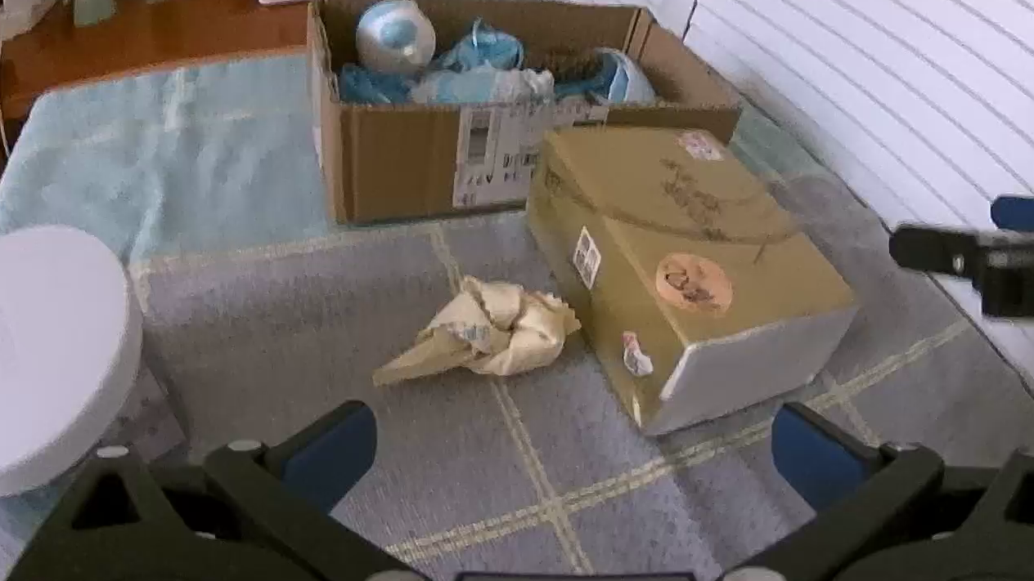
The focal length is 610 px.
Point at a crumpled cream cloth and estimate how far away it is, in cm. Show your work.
Position in the image: (492, 328)
Edges: (472, 277), (478, 374)
Apparent size = sqrt((478 - 472)^2 + (374 - 277)^2) = 97 px
Real size: about 3.9 cm
Distance = focal length * real size / apparent size = 610 * 3.9 / 97 = 24.5 cm
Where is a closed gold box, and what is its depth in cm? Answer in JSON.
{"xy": [687, 261], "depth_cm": 22.6}
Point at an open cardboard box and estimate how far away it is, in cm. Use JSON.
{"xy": [417, 155], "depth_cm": 26.9}
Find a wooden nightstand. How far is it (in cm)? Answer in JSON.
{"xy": [132, 40], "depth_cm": 48.9}
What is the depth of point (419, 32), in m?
0.315
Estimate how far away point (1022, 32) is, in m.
0.291
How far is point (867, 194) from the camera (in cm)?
43.6
